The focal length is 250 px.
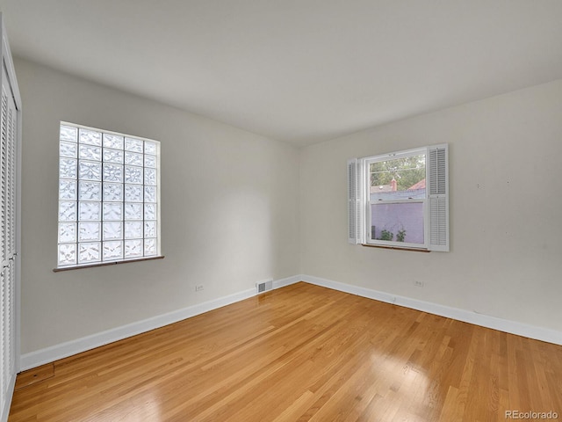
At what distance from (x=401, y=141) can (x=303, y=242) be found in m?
2.52

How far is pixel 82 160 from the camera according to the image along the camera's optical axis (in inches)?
99.5

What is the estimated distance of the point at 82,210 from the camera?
253 centimetres

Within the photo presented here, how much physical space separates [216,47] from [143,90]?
123 centimetres

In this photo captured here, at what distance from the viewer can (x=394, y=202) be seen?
12.4 feet

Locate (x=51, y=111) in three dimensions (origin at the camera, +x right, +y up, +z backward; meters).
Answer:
(-2.15, 0.93, -2.32)

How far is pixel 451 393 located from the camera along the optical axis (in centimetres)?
185

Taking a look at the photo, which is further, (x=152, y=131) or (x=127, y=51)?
(x=152, y=131)

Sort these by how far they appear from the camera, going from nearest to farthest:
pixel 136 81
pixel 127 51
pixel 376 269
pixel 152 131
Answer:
pixel 127 51, pixel 136 81, pixel 152 131, pixel 376 269

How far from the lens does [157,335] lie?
109 inches

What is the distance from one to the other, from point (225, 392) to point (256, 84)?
2.82 meters

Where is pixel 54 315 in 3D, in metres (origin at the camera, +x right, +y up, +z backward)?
(-2.11, -0.97, -2.30)

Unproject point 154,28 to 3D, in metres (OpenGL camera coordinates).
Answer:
(-0.93, 1.34, -1.81)

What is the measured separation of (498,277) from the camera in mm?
2877

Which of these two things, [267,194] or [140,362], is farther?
[267,194]

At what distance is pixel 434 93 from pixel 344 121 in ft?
3.86

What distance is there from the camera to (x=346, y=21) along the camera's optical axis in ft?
5.73

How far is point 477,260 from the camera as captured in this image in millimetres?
3012

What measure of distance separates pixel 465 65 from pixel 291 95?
168 centimetres

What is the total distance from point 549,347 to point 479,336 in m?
0.56

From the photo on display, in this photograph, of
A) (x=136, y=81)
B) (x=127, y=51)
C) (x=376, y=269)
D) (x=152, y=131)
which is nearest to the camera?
(x=127, y=51)

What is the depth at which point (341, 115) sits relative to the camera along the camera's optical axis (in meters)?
3.45

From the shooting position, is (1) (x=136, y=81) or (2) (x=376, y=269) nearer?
(1) (x=136, y=81)
